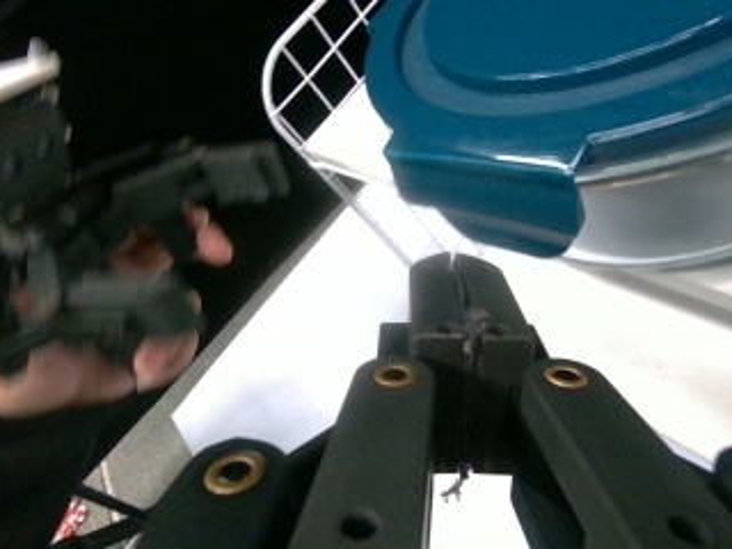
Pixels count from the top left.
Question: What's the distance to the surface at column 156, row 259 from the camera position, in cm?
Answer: It's roughly 27.1 cm from the lens.

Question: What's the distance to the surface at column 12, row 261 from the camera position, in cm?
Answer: It's roughly 20.7 cm from the lens.

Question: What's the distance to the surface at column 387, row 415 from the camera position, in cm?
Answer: It's roughly 6.4 cm from the lens.

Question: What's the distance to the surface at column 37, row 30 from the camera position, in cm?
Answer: It's roughly 84.0 cm from the lens.

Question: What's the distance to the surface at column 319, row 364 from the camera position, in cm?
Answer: It's roughly 47.8 cm from the lens.

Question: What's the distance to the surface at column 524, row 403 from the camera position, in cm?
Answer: It's roughly 7.2 cm from the lens.

